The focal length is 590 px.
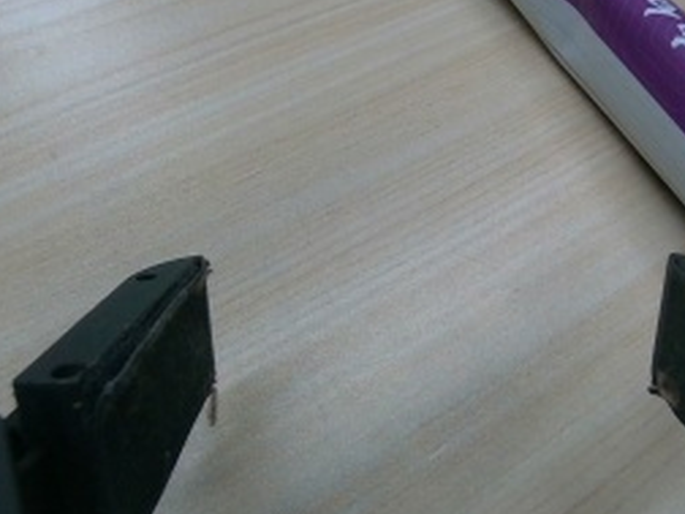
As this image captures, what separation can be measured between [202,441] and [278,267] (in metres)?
0.04

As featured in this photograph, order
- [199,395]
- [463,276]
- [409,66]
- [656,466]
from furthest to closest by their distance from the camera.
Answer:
[409,66]
[463,276]
[656,466]
[199,395]

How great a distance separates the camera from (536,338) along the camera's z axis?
0.417ft

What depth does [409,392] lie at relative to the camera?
12.1 centimetres

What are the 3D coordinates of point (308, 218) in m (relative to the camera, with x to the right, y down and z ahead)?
(-0.008, -0.009, 0.141)

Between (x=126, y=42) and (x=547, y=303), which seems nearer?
(x=547, y=303)

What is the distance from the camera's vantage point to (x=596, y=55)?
0.491 ft

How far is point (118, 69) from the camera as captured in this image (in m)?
0.16

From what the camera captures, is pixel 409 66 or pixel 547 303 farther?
pixel 409 66

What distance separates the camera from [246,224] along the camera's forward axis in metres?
0.14

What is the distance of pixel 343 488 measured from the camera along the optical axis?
0.370 ft

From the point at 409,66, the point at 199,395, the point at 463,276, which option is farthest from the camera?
the point at 409,66

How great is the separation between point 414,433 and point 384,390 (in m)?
0.01

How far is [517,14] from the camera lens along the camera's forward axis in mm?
178

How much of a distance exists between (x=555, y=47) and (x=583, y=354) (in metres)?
0.09

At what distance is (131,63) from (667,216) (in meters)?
0.15

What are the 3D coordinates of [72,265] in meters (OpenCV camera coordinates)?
(-0.059, 0.002, 0.134)

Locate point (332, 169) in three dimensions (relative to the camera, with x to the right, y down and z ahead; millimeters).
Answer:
(-2, -22, 148)

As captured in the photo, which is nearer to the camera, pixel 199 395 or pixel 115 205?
pixel 199 395

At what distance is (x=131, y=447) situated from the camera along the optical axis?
7.0 cm

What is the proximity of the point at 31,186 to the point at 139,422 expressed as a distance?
9.5cm

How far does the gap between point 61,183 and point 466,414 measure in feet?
0.35

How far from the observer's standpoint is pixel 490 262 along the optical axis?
0.14m
